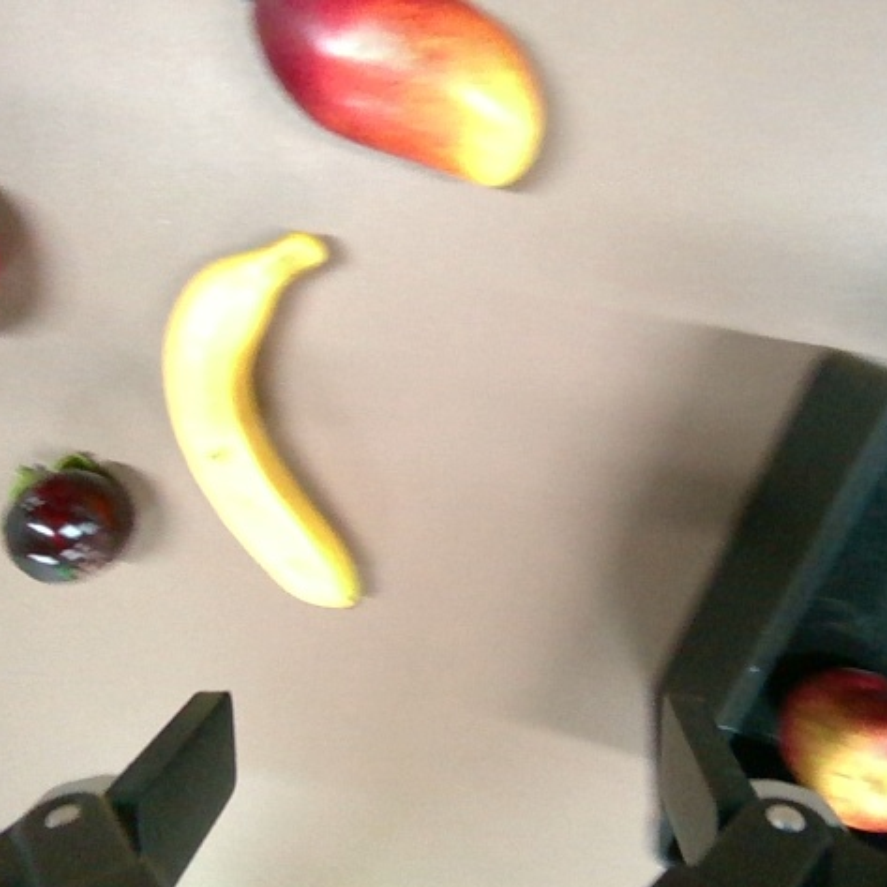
If a push sent the banana near [227, 304] sliding toward the apple near [859, 741], which direction would it head from the camera's viewpoint, right or left?
right
In this photo, which way should my eyes move to go from the apple near [859, 741] to the banana near [227, 304], right or left?
left
